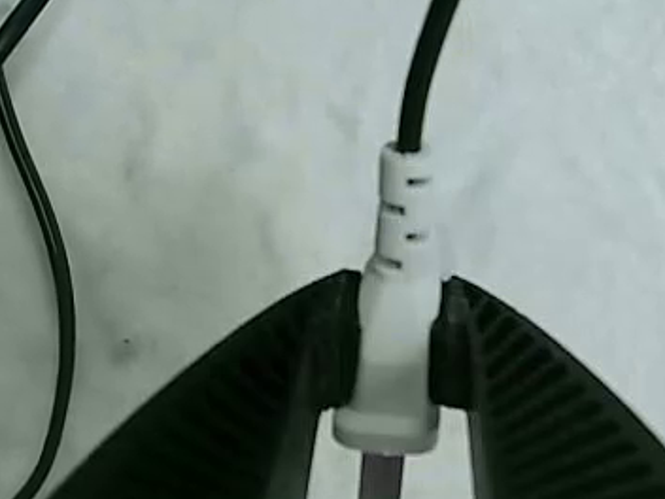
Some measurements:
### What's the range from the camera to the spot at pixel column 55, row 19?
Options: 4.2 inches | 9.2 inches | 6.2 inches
9.2 inches

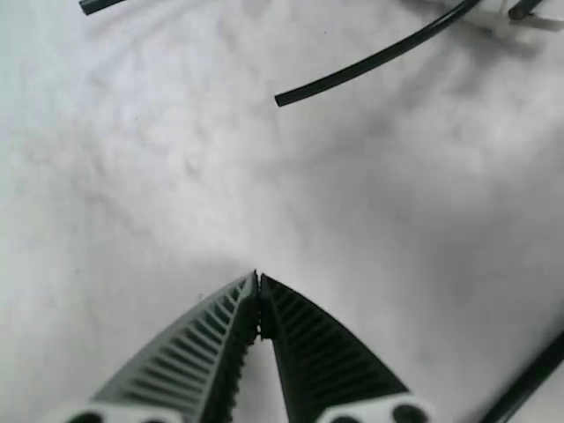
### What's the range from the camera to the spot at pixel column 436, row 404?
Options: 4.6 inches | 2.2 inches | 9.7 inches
4.6 inches

